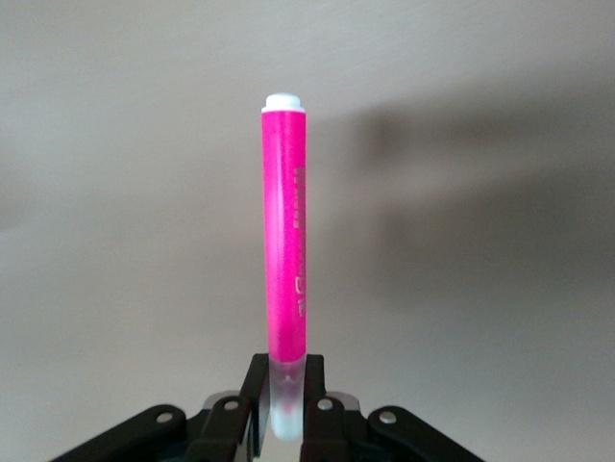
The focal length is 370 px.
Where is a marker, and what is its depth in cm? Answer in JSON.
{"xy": [282, 115], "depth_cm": 12.3}
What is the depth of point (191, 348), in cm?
33.0
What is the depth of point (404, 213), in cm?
23.1
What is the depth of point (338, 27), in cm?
19.4
